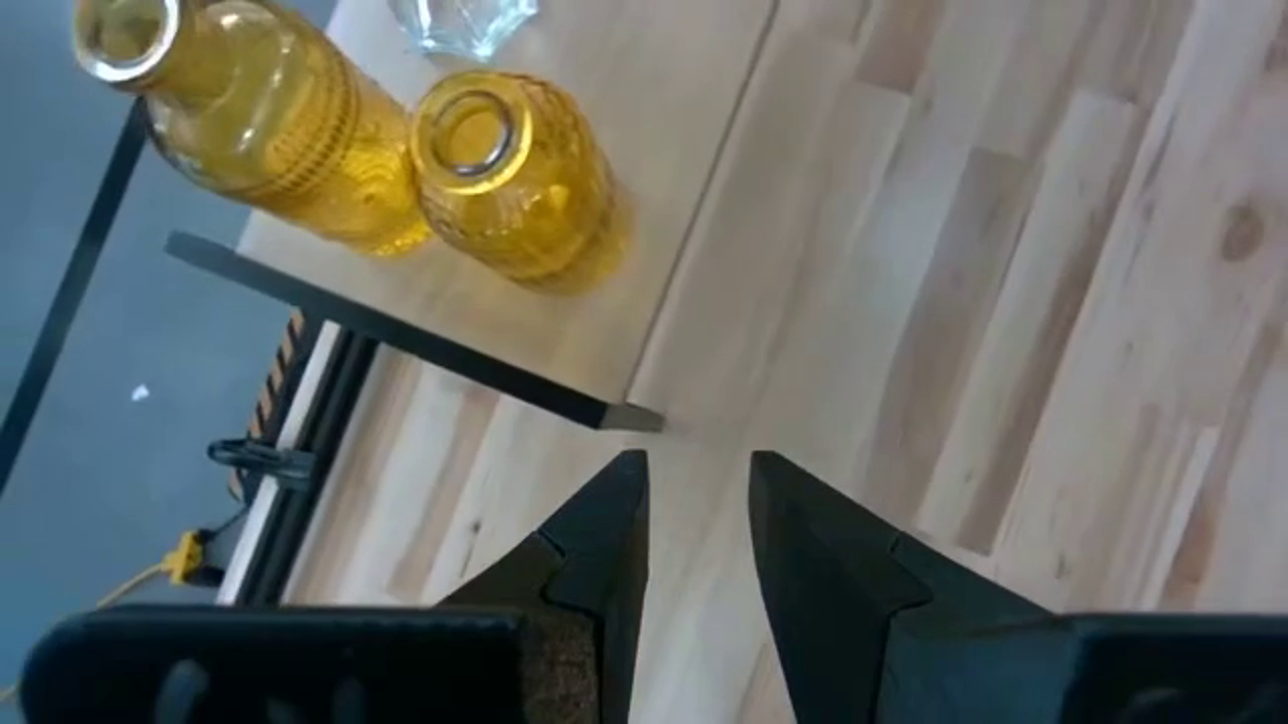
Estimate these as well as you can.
**Question:** From this vantage point, how far off is the yellow vase seen at (526, 204)? I need it in centimeters. Roughly is fine.
**Answer:** 19

**Question:** gripper aperture needed for the yellow vase seen at (526, 204)? I need it in centimeters. Roughly is fine.
**Answer:** 6

**Question:** What would the yellow vase seen at (526, 204) measure tip to tip? I need it in centimeters. Roughly is fine.
**Answer:** 9

